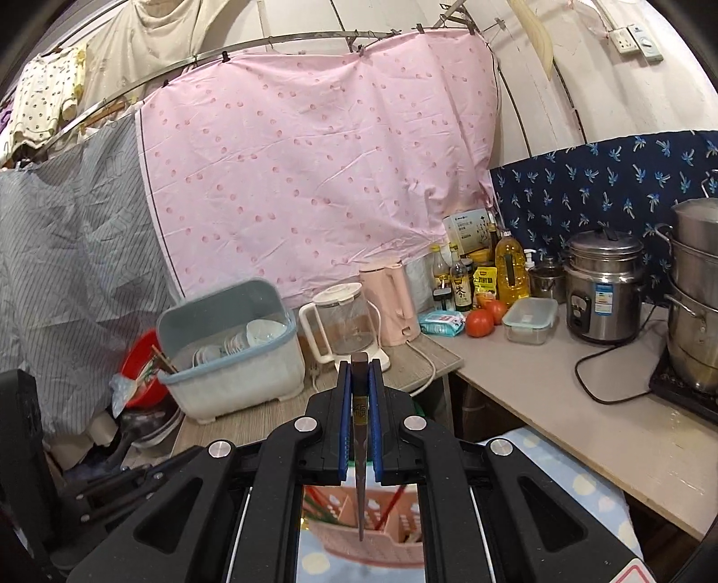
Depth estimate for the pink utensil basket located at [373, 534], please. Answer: 22.7 cm
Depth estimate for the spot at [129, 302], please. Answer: 72.4 cm
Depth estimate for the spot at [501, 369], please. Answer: 61.3 cm
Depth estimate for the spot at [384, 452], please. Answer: 6.8 cm
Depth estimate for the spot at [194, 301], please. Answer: 67.3 cm
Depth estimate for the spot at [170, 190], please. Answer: 68.8 cm
